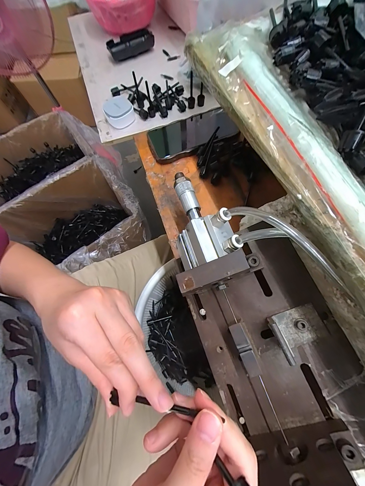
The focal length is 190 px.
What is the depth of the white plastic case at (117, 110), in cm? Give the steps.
Edges: (119, 95), (119, 129)
Physical span ≈ 6.7 cm
Span in pixels = 129 - 95 = 34 px
Depth = focal length * physical span / span in pixels = 190 * 6.7 / 34 = 37.4 cm
